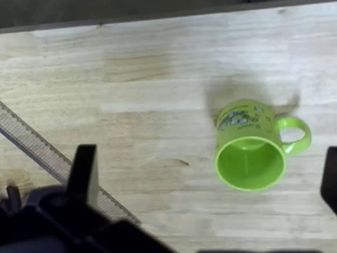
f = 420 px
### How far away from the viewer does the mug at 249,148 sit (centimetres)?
Around 60.7 centimetres.

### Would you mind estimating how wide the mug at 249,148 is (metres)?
Around 0.115 metres.

